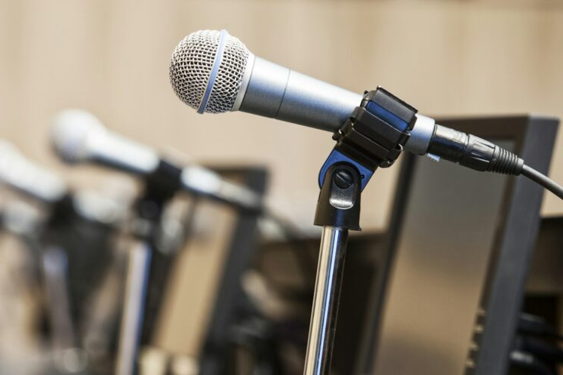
Tell me if the microphone holder @ (336, 218) is beyond 60 cm from the camera. Yes or no?
yes

what is distance between the cable connector @ (473, 152) and the microphone clip @ (371, 134)
Answer in centimeters.
around 7.0 cm

Next, the distance between the microphone @ (305, 98) and the microphone holder @ (336, 218). Answer in centimeters.
around 7.4 cm

Depth check: is the silver metal tube @ (320, 336) in front of the spot at (408, 293) from the camera's point of view? Yes or no?
yes

Measure how far the spot at (408, 293) and the silver metal tube @ (320, 336) are from each other. Answer in centimeters.
around 26.1 cm

Distance of the microphone @ (305, 98) from the lens (centimeters)?
around 78.0 cm

The spot at (441, 241) and the spot at (346, 211): distance (centimeters)?
around 23.9 cm

What's the distance from my viewpoint to the cable connector @ (473, 152) (centimeters)?
around 80.7 cm

